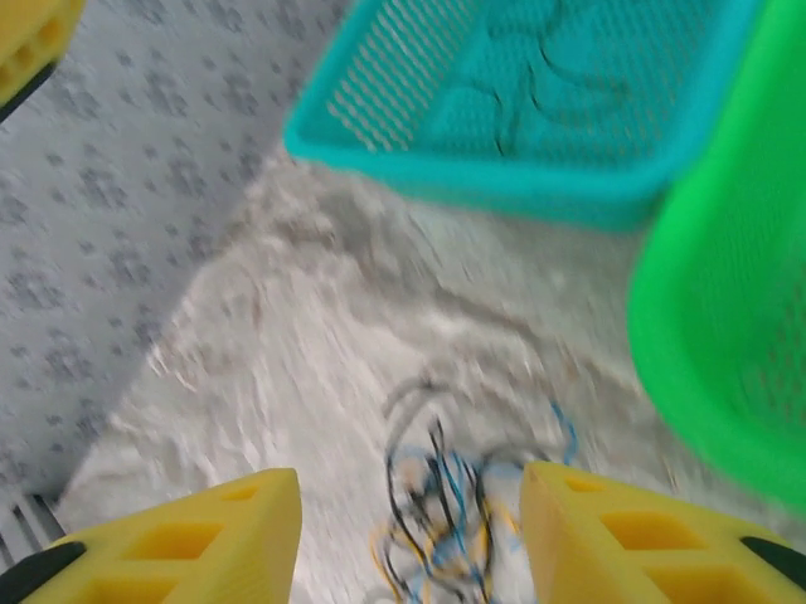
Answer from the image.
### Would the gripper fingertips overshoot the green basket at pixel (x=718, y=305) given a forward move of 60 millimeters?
no

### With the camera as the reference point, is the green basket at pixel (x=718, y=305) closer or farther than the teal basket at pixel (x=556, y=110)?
closer

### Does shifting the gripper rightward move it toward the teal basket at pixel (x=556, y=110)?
yes

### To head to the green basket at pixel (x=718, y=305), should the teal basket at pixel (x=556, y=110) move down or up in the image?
down

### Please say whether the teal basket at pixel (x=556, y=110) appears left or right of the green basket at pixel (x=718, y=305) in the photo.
left

